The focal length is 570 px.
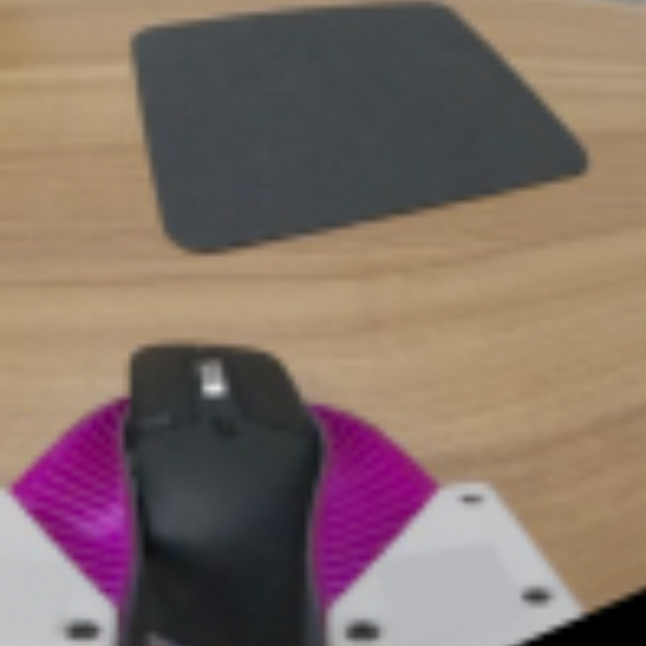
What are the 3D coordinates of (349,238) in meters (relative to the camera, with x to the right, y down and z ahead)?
(0.013, -0.040, 0.269)

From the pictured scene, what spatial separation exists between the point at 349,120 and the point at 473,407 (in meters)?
0.178

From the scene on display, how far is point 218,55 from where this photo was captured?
33.6cm

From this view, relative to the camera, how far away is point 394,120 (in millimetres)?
317

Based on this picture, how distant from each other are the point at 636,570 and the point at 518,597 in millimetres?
163

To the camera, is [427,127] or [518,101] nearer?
[427,127]

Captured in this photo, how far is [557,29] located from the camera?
0.418 meters

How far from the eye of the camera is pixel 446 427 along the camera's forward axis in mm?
223

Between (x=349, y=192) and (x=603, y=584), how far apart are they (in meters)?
0.224

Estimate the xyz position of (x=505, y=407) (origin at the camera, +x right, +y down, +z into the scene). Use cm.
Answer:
(7.6, 3.8, 23.0)

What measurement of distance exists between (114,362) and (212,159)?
0.402 ft

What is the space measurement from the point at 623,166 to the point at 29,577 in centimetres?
37.1

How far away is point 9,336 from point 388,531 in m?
0.185

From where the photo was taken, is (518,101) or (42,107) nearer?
(42,107)

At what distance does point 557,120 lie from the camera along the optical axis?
33.7cm

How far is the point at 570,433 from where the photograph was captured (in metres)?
0.225

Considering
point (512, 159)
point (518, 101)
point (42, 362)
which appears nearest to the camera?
point (42, 362)

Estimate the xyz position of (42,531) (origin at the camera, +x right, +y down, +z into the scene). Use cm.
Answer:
(-4.9, 4.2, 9.2)

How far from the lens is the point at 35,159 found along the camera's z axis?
273 mm

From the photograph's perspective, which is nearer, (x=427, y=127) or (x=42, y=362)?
(x=42, y=362)

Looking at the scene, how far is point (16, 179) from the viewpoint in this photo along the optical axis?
0.866 ft

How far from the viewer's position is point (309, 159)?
291 millimetres

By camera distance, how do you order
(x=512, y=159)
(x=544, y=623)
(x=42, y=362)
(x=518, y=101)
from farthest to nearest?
(x=518, y=101)
(x=512, y=159)
(x=42, y=362)
(x=544, y=623)
